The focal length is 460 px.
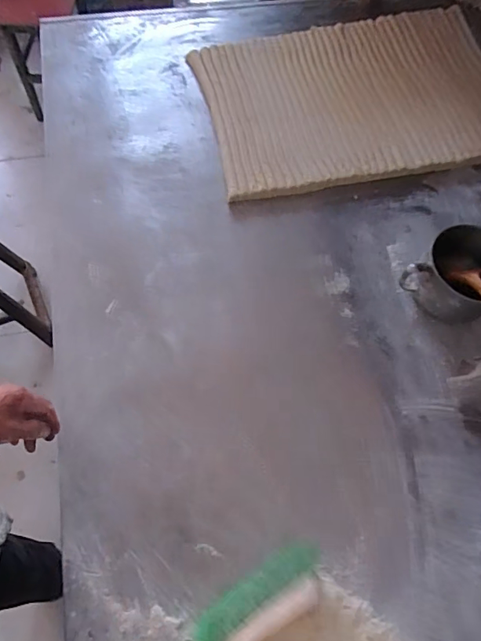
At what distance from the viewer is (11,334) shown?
146.0 cm

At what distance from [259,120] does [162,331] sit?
0.489 meters

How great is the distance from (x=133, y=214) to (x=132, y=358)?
10.67 inches

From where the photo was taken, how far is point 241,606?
556 mm

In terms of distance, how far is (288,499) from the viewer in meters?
0.651

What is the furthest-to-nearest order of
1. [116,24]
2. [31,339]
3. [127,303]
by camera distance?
[31,339] → [116,24] → [127,303]

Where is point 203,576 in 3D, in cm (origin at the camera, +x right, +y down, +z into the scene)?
(-4.9, 33.1, 59.8)

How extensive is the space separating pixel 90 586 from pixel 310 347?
0.459 meters

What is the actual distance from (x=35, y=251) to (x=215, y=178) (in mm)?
1045

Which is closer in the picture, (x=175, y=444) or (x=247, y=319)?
(x=175, y=444)

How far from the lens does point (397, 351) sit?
2.489ft

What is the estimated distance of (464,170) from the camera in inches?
37.79

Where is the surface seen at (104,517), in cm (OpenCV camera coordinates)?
(-18.6, 26.7, 62.0)

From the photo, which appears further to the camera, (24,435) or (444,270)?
(444,270)

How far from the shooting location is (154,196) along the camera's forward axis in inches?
33.30

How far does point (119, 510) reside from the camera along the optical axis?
62.5 cm

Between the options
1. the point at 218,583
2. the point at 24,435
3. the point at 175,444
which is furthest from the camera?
the point at 175,444

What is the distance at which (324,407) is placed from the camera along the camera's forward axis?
0.720 meters

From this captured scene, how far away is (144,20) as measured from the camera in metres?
1.025

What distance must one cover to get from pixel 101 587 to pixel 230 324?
1.351 ft

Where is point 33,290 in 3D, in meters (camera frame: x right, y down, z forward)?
(-0.700, -0.103, 1.525)

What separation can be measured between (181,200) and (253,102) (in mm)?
294
